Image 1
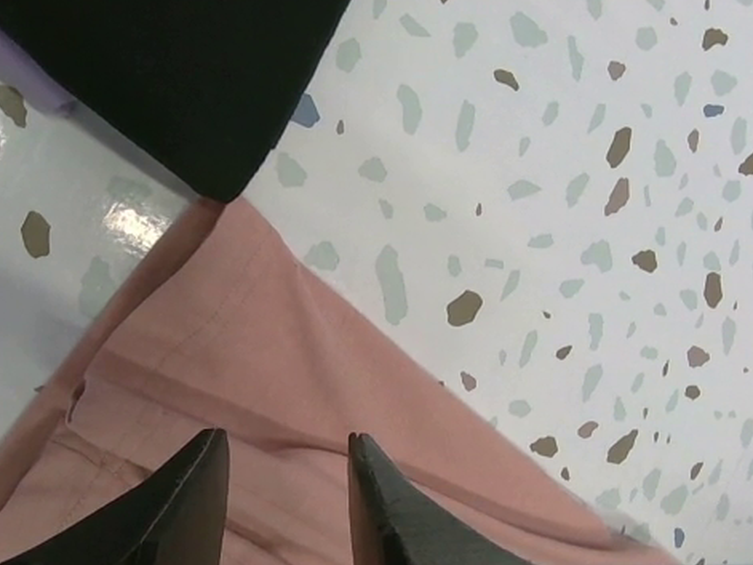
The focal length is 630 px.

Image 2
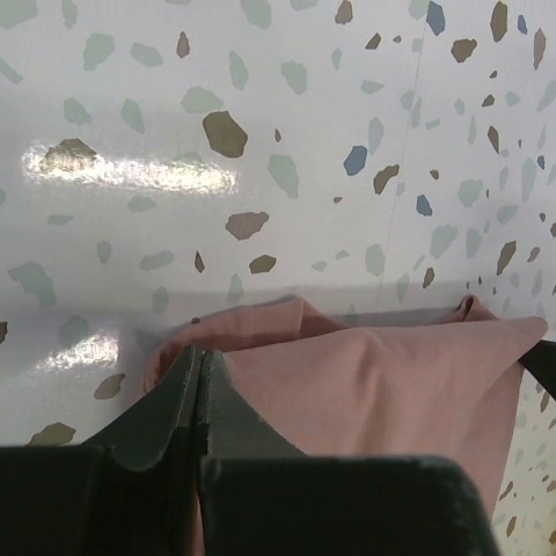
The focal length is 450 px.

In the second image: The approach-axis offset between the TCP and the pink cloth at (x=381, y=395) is 0.014 m.
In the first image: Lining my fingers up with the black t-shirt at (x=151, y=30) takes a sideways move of 0.036 m left.
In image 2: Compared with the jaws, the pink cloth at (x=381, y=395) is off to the right.
